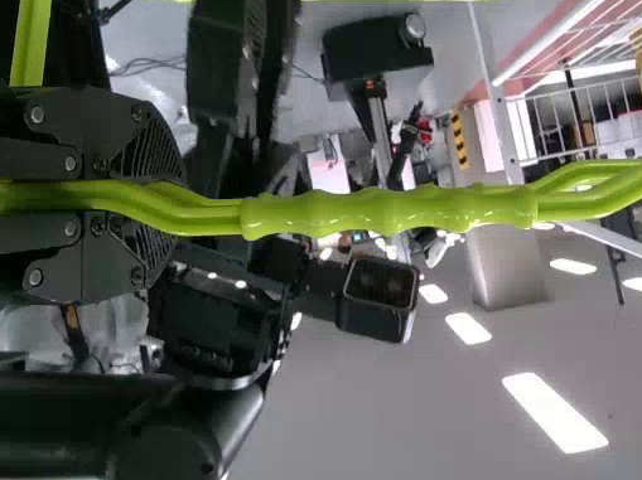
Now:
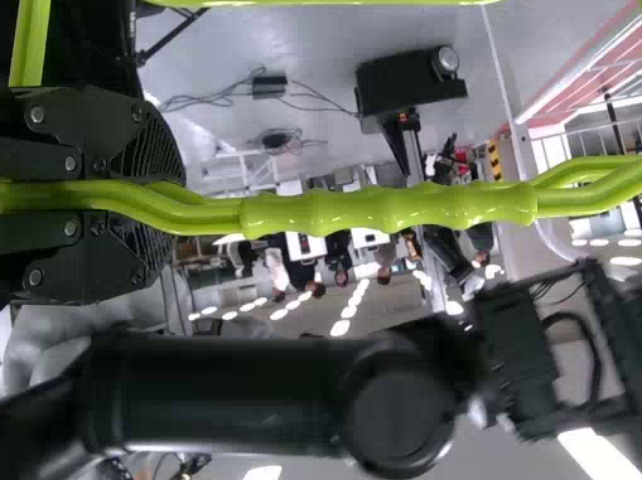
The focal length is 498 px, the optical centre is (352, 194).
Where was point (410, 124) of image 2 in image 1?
[376, 91]
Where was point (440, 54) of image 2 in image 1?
[407, 21]
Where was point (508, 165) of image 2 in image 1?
[471, 136]
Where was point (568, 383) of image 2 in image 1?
[523, 343]
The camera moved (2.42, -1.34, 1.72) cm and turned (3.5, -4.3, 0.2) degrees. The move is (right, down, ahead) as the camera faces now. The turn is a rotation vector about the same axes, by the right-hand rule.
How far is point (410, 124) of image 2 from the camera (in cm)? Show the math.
In image 1: (376, 91)
Lens distortion: small
Without the rotation = (376, 91) rotated by (-3.5, 4.3, -0.2) degrees = (413, 122)
Shift in x = 413 - 410 = 3 px, too small to triangulate
Depth ≈ 286.8 cm
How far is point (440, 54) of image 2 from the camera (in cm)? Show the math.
In image 1: (407, 21)
Lens distortion: small
Without the rotation = (407, 21) rotated by (-3.5, 4.3, -0.2) degrees = (443, 52)
Shift in x = 443 - 440 = 3 px, too small to triangulate
Depth ≈ 266.0 cm
